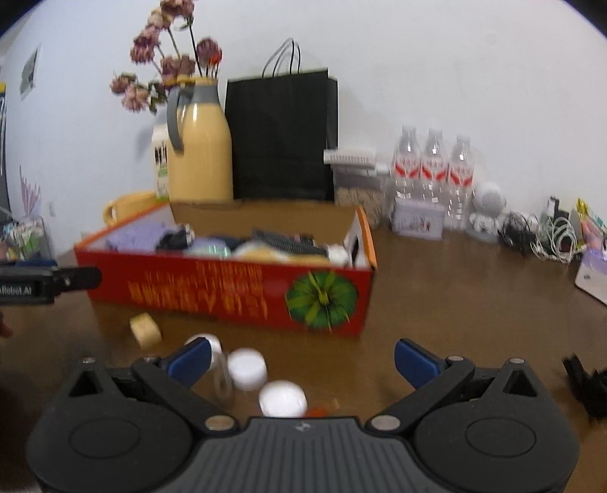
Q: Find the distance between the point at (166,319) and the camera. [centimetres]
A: The camera is separated from the point at (166,319) by 25.7 centimetres.
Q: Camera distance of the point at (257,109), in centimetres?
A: The camera is separated from the point at (257,109) by 53.9 centimetres.
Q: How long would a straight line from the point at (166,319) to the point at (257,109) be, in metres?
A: The estimated distance from the point at (257,109) to the point at (166,319) is 0.496 metres.
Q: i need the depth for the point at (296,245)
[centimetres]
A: From the viewpoint of this photo, the point at (296,245) is 27.2 centimetres away.
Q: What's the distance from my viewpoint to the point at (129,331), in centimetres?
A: The point at (129,331) is at a depth of 23.5 centimetres.
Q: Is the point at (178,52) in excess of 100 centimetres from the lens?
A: no
